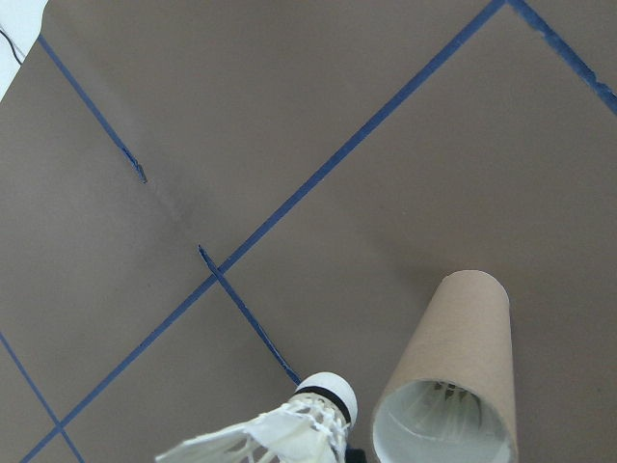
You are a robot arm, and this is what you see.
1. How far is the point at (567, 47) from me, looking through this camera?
353 mm
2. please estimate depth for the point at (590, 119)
355 mm
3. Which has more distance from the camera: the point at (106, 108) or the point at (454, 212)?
the point at (106, 108)
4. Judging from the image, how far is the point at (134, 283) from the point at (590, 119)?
511 mm
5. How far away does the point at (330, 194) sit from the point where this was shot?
450 mm
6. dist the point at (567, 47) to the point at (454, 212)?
154 mm
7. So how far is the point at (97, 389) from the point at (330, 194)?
440 mm
